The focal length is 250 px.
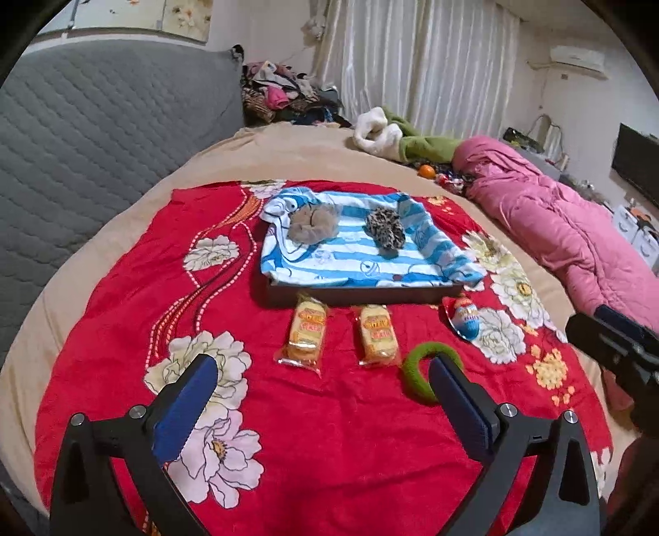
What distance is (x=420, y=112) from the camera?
2132mm

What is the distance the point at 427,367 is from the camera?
0.279 meters

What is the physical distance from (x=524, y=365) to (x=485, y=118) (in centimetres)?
314.5

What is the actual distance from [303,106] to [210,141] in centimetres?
91.7

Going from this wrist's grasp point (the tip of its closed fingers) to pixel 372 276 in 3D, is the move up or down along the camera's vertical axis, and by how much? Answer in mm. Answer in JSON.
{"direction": "up", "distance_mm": 45}

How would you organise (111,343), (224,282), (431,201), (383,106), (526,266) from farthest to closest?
(383,106)
(431,201)
(526,266)
(224,282)
(111,343)

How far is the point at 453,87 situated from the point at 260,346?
3067 mm

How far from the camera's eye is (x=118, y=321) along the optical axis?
25.9 cm

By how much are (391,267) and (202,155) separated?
90.8 cm

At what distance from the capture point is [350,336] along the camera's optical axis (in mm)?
316

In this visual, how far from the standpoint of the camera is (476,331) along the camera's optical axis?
314mm

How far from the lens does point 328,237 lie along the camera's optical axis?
468mm

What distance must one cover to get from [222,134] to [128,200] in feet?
2.661

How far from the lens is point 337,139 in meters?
1.218

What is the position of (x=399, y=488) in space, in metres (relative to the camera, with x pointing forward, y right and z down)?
(0.170, 0.068, 0.189)

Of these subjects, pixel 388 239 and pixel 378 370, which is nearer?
pixel 378 370

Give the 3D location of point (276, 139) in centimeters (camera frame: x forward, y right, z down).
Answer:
(108.0, -23.6, -68.8)

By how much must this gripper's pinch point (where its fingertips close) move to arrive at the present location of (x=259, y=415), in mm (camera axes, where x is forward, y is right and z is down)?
(92, -66, 97)

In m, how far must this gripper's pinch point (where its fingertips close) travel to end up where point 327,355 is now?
0.169

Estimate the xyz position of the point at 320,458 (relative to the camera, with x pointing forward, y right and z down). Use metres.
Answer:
(0.193, -0.005, 0.161)

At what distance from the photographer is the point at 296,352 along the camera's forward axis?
270 millimetres

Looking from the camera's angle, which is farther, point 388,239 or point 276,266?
point 388,239

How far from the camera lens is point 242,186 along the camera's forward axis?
61.4 cm

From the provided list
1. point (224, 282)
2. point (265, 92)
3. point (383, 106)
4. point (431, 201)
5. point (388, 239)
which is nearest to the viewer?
point (224, 282)

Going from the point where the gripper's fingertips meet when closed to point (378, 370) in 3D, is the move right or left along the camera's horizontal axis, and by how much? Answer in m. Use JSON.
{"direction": "right", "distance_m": 0.060}

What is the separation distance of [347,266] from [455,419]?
345 millimetres

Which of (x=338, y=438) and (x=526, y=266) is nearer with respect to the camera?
(x=338, y=438)
